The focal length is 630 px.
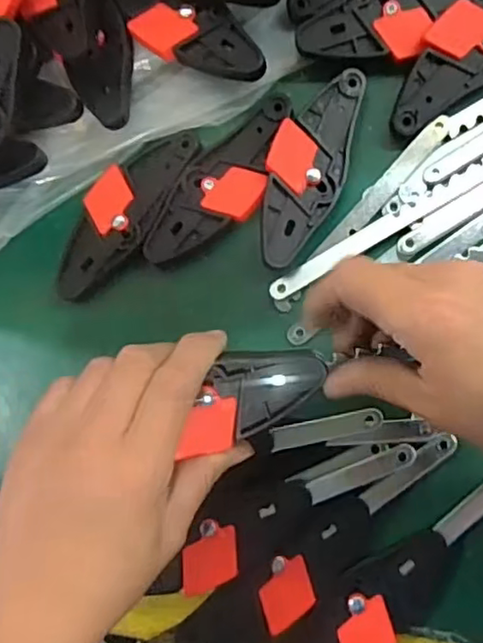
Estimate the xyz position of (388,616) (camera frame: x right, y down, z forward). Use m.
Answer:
(0.080, 0.159, 0.336)

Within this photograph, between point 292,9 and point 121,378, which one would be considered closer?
point 121,378

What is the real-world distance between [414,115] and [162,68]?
0.162 meters

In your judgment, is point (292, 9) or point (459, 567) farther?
point (292, 9)

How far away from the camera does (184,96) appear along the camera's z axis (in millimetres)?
404

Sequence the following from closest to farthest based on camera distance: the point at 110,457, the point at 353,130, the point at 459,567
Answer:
the point at 110,457, the point at 459,567, the point at 353,130

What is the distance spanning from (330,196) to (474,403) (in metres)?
0.181

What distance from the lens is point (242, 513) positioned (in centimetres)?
35.1

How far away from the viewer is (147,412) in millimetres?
272

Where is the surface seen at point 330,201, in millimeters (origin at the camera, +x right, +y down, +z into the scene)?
(55, -71, 373)

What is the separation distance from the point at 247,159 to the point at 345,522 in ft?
0.726

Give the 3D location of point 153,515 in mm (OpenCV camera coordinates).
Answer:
(-36, 82, 272)

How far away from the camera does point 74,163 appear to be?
41.0cm

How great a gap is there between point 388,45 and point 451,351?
22.5 cm

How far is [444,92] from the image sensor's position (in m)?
0.362

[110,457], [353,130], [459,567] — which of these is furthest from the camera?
[353,130]

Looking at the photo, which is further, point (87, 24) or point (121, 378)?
point (87, 24)

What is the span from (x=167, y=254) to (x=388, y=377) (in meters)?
0.177

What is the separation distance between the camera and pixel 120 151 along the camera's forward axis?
1.326 ft

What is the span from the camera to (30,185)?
422 mm

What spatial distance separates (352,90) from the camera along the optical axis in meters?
0.376

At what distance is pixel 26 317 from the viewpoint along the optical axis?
418 mm

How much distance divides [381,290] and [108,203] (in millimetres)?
222
